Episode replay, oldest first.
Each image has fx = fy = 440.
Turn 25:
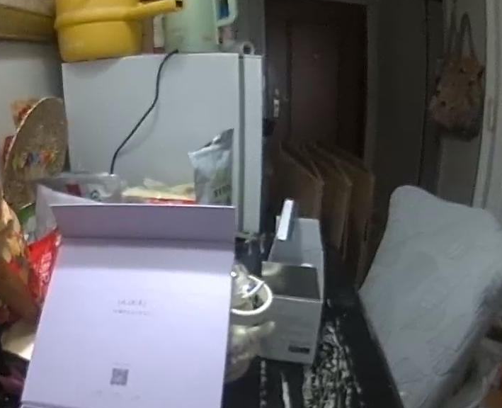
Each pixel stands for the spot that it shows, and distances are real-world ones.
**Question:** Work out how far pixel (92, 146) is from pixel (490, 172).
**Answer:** 164.4 centimeters

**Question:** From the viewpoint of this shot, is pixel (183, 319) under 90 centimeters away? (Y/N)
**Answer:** Y

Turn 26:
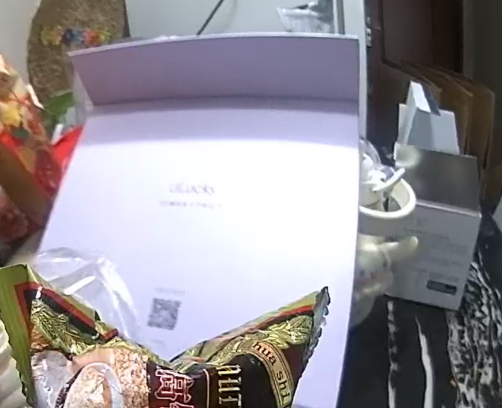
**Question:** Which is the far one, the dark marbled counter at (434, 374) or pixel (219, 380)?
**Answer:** the dark marbled counter at (434, 374)

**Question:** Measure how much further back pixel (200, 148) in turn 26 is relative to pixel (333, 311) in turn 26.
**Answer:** 7.1 centimeters

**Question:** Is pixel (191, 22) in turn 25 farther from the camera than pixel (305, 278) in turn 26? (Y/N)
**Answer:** Y

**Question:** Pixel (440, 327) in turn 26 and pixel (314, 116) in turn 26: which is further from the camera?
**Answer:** pixel (440, 327) in turn 26

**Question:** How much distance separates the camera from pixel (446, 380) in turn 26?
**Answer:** 31.7 centimeters

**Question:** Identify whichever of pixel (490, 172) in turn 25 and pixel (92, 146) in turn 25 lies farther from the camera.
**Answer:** pixel (490, 172) in turn 25

